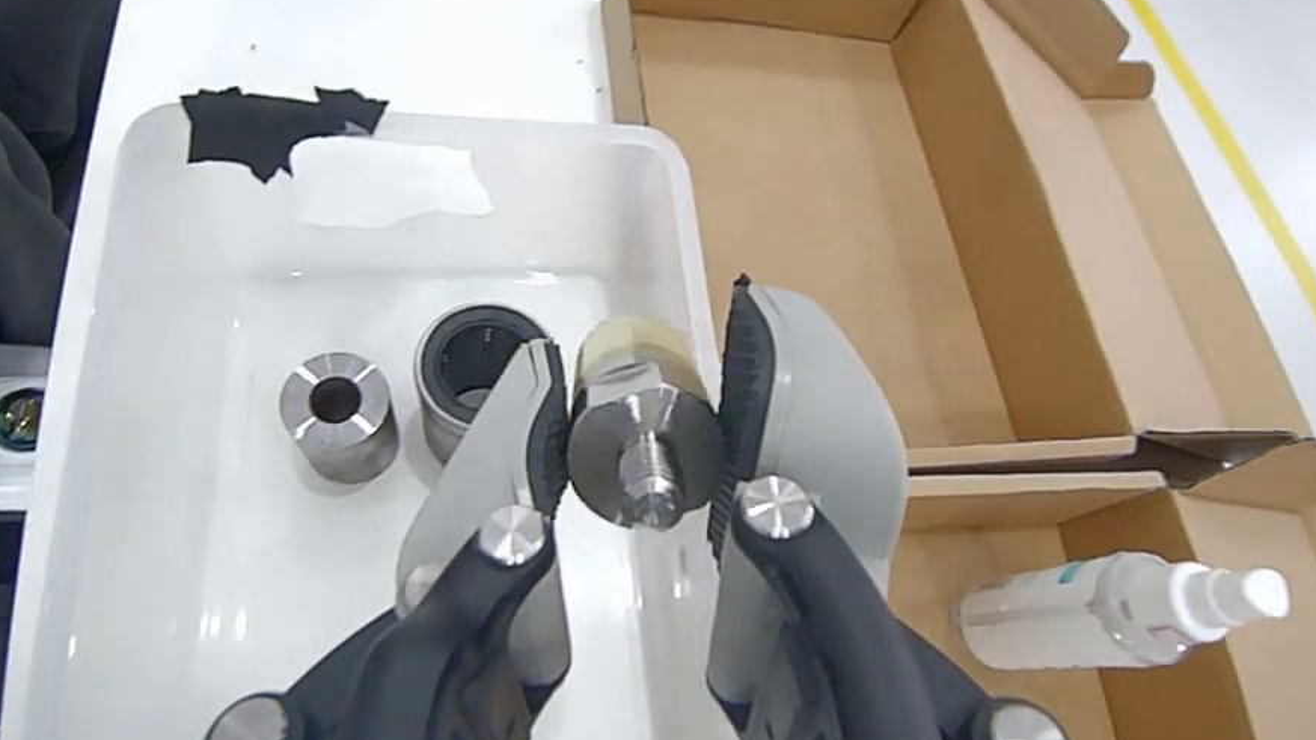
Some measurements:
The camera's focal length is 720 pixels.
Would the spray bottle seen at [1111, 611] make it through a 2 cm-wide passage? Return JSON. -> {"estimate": false}
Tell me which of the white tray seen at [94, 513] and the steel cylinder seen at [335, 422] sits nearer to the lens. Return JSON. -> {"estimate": "white tray"}
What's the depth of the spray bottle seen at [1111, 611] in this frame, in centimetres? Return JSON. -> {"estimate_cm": 25.1}
